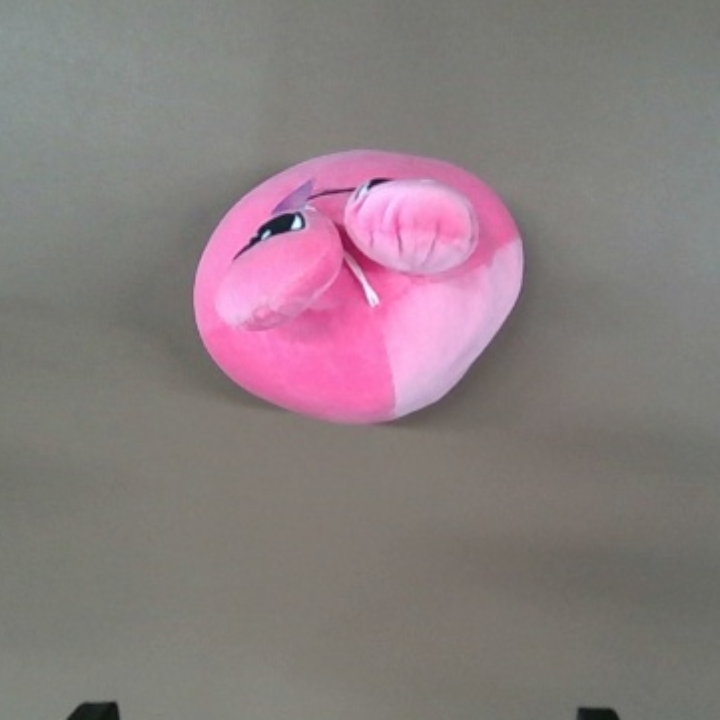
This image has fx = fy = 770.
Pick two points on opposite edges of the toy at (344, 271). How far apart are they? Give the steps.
True size ≈ 14.8 cm
Edge pixels: (238, 201), (474, 358)
Size in pixels = √((474 − 238)² + (358 − 201)²) = 283 px
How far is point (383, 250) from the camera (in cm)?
31.8
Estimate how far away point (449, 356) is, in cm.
39.1
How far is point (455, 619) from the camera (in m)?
0.57
